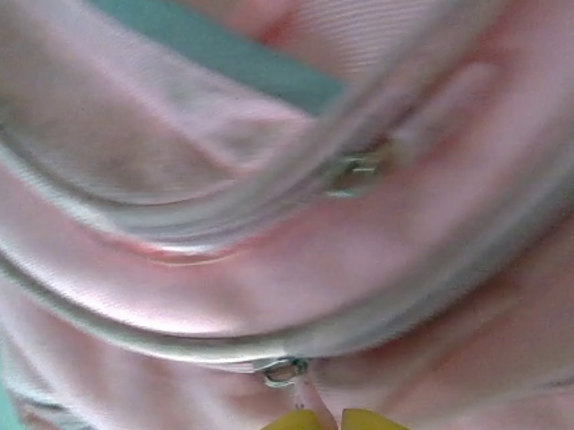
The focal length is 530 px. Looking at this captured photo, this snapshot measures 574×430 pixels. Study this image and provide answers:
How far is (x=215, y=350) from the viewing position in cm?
12.1

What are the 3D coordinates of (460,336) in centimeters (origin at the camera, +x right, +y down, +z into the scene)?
(4.3, 3.0, 12.5)

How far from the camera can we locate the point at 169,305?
126 millimetres

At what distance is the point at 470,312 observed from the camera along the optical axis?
0.408 ft

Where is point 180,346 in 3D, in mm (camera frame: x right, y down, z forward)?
(-25, 31, 124)

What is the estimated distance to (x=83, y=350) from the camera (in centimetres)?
14.8

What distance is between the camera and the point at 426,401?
127 mm

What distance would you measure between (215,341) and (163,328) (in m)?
0.014

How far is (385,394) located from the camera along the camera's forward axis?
129mm

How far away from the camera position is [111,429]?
0.143m

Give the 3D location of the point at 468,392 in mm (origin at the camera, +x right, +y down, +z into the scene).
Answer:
(44, 43, 123)

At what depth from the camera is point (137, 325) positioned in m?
0.129

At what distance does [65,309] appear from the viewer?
0.137 metres
